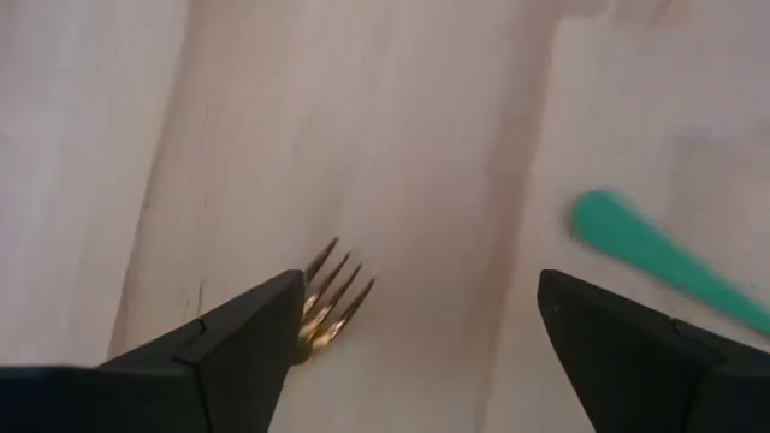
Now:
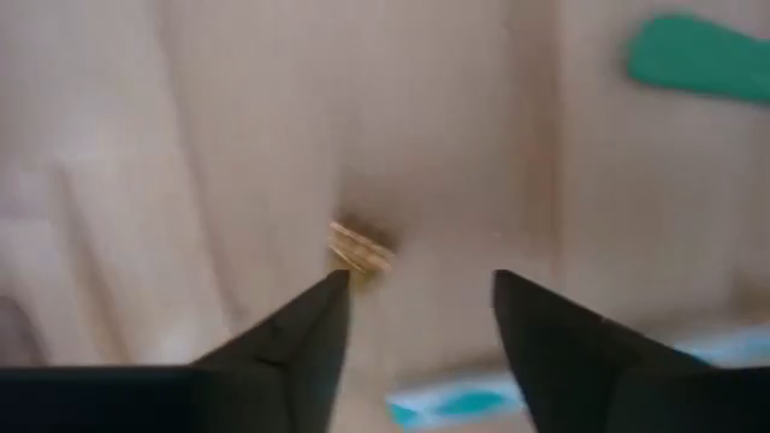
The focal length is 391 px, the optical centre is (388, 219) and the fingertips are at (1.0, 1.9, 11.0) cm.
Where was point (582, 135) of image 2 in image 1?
[530, 270]
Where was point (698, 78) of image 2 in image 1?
[619, 248]
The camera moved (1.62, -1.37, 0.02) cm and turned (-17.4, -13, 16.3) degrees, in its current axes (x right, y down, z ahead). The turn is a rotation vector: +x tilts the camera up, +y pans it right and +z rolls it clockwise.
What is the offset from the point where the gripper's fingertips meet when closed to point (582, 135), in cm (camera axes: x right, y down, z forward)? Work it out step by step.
Match in image 1: (530, 270)
Lens distortion: small
Corrected for the turn = (530, 270) rotated by (17.4, 13, -16.3) degrees = (638, 88)
Disparity in x = 638 - 582 = 56 px
Pixels from centre = 638 - 388 = 250 px
Depth = (focal length * move right - pixels from centre * move ahead) / disparity = (391 * 1.62 - 250 * 0.02) / 56 = (633.42 - 5) / 56 = 628.42 / 56 = 11.2 cm
Right of the camera = (x - centre x) * depth / focal length = (582 - 388) * 11.2 / 391 = 5.6 cm
Down from the camera = (y - centre y) * depth / focal length = (135 - 219) * 11.2 / 391 = -2.4 cm
Offset = (right, down, depth) - fingertips = (5.6, -2.4, 11.2) - (1.0, 1.9, 11.0) = (4.6, -4.3, 0.2) cm
Between the fingers? no
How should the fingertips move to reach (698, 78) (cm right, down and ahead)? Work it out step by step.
Match in image 1: (619, 248)
Lens distortion: small
Corrected for the turn = (619, 248) rotated by (17.4, 13, -16.3) degrees = (758, 23)
Disparity in x = 758 - 698 = 60 px
Pixels from centre = 758 - 388 = 370 px
Depth = (focal length * move right - pixels from centre * move ahead) / disparity = (391 * 1.62 - 370 * 0.02) / 60 = (633.42 - 7.4) / 60 = 626.02 / 60 = 10.4 cm
Right of the camera: about 8.4 cm
Down from the camera: about -3.8 cm
Offset = (right, down, depth) - fingertips = (8.4, -3.8, 10.4) - (1.0, 1.9, 11.0) = (7.4, -5.7, -0.6) cm
Between the fingers? no
